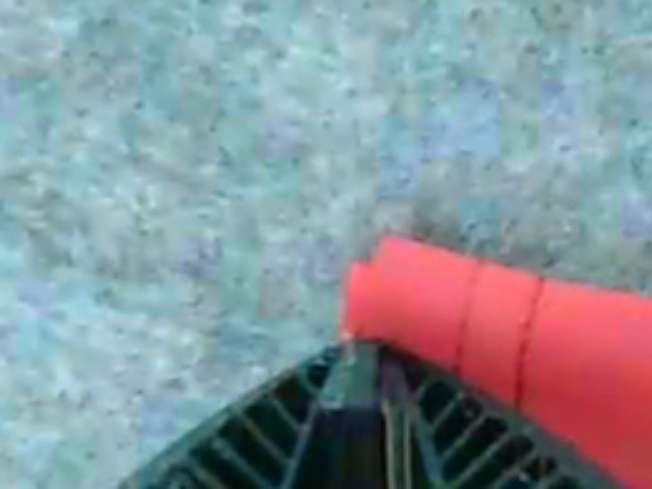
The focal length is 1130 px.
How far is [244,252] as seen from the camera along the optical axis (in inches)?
4.95

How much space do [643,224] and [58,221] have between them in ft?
0.209

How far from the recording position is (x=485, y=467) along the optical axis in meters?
0.102

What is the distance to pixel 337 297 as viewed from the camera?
125mm

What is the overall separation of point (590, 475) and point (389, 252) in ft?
0.113

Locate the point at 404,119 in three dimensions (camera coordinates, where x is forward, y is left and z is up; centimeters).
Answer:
(12.1, -0.8, 1.3)

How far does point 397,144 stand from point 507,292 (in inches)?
0.79

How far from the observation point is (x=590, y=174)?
0.387 ft

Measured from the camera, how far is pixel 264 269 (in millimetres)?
126

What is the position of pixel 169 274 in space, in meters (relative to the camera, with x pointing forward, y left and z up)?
(0.128, 0.017, -0.003)

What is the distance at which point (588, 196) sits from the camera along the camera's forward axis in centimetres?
11.8

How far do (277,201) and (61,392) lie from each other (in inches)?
1.28

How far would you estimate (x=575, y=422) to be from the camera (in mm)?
116

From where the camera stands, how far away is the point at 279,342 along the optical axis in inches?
4.98

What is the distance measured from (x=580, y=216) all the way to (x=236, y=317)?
0.039 m

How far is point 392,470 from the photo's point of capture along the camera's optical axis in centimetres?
11.3

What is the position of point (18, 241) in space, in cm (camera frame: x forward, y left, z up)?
(13.0, 3.4, 0.0)
